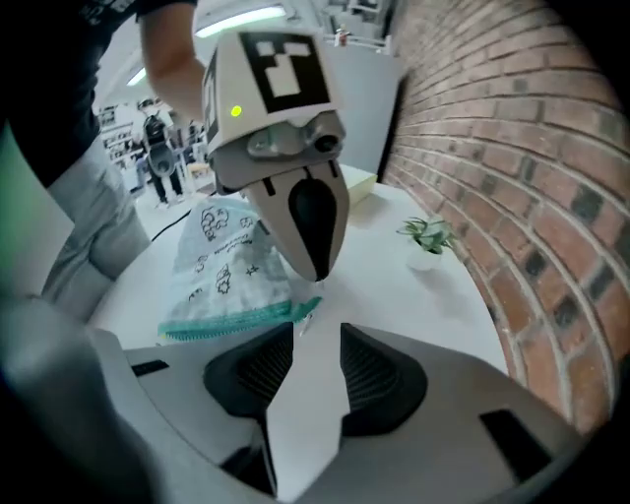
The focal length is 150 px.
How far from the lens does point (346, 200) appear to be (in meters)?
0.147

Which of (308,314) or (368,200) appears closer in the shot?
(308,314)

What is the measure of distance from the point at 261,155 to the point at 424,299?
251 mm

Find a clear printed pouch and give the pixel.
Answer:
(221, 261)

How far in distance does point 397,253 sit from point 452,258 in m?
0.153

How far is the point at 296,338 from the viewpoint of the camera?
12.9cm

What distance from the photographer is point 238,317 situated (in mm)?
116

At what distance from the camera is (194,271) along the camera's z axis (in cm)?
14.5

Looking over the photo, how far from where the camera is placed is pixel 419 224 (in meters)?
0.199

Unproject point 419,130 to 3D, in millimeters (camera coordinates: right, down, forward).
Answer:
(454, -530, 467)

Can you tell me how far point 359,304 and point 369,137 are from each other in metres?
1.012

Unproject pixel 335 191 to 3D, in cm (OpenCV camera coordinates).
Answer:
(1.8, -5.8, 14.0)

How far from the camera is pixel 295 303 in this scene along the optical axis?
15.5cm

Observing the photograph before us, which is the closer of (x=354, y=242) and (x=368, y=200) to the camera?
(x=354, y=242)

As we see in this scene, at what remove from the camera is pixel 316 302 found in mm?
148

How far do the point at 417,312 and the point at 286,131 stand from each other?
0.239 m

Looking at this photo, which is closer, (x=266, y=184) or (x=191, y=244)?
(x=266, y=184)

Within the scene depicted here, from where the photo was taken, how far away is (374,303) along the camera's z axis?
166 millimetres

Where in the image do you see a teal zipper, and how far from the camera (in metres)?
[237,320], 0.115 metres
